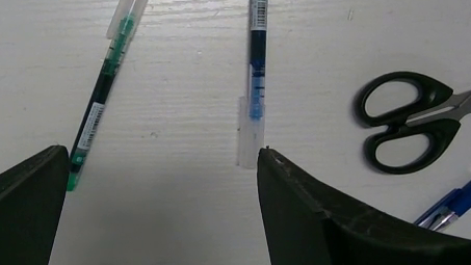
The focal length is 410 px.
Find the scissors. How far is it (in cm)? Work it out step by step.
Pixel: (434, 116)
Edge pixels: (435, 79), (435, 160)
Size in the image = 160 - 79 = 81 px
Physical size ≈ 5.1 cm
Depth = focal length · physical size / size in the image = 410 · 5.1 / 81 = 25.8 cm
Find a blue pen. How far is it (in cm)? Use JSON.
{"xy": [251, 128], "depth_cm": 25.7}
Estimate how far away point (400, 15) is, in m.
0.25
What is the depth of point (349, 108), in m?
0.26
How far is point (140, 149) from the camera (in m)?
0.26
